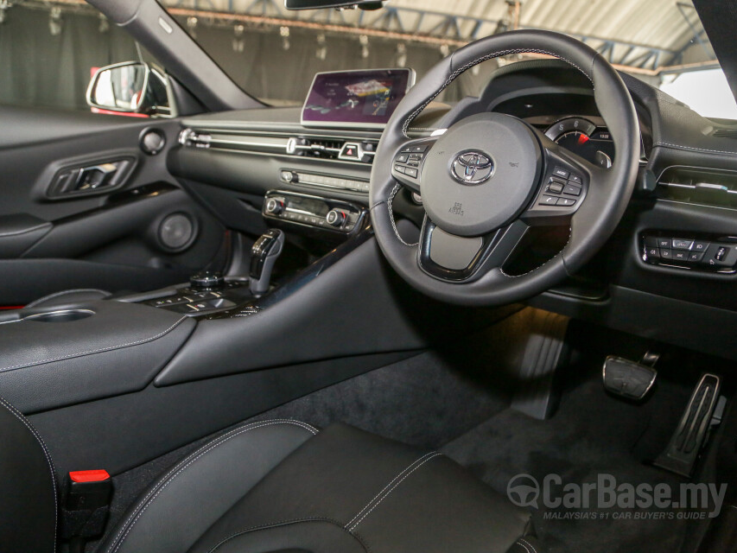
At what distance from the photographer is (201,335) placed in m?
1.21

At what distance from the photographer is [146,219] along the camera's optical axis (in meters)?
2.29

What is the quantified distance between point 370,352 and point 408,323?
131 millimetres

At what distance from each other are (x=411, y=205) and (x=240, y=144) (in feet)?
3.03

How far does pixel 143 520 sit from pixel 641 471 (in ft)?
4.61

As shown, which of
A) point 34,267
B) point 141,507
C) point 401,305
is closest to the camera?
point 141,507

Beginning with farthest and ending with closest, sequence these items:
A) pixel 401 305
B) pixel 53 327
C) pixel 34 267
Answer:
pixel 34 267 → pixel 401 305 → pixel 53 327

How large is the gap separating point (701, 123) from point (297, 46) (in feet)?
12.8

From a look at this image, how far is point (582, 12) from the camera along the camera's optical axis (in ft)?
12.2

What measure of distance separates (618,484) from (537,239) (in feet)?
2.96

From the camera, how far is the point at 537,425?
6.20ft

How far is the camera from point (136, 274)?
7.45 feet

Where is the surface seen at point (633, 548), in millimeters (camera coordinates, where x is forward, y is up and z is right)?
(1413, -655, 639)

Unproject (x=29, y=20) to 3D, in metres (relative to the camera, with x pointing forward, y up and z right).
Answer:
(3.55, 1.54, -2.04)

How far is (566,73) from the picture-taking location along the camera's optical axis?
3.40 ft

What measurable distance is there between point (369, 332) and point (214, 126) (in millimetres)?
1088

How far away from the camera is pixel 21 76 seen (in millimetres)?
2949

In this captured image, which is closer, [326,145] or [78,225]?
[326,145]

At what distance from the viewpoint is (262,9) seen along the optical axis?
4.23m

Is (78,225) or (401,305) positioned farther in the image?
(78,225)

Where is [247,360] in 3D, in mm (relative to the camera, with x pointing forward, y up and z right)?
(1273, -182, -261)

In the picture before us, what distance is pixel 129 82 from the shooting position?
2.26 metres
